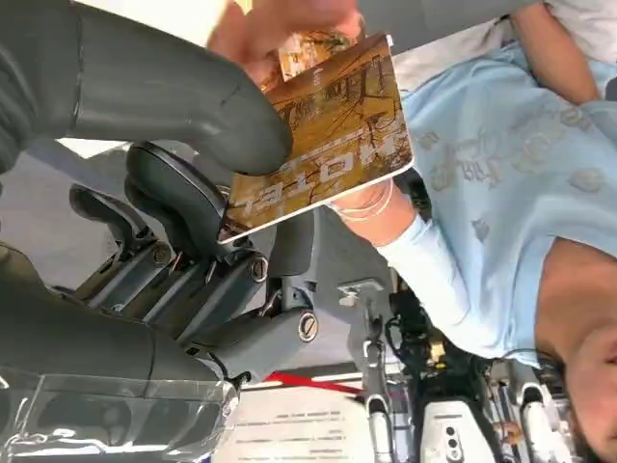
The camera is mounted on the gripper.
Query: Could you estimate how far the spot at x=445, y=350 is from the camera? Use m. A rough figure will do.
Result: approx. 1.9 meters
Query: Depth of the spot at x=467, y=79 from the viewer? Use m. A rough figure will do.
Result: approx. 0.7 meters
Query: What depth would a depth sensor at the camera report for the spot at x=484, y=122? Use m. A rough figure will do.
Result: approx. 0.7 meters
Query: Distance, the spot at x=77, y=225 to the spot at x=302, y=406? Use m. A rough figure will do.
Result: approx. 6.7 meters
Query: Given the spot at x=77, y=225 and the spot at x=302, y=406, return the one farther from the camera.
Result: the spot at x=302, y=406
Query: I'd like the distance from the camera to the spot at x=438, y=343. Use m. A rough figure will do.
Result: approx. 1.9 meters
